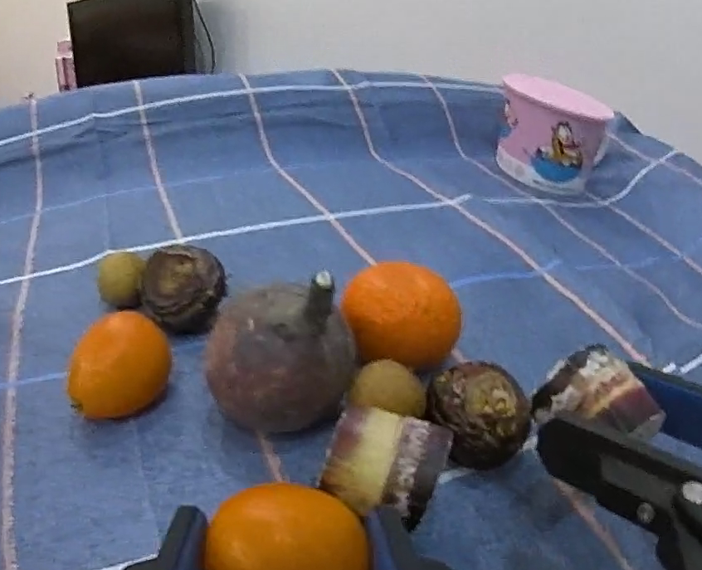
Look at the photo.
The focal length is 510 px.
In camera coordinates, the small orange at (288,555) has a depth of nine centimetres.
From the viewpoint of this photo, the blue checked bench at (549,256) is twenty-eight centimetres away.
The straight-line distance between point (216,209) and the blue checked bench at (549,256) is twenty centimetres.
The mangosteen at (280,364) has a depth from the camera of fourteen centimetres.
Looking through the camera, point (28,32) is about two hundred twenty-one centimetres away.
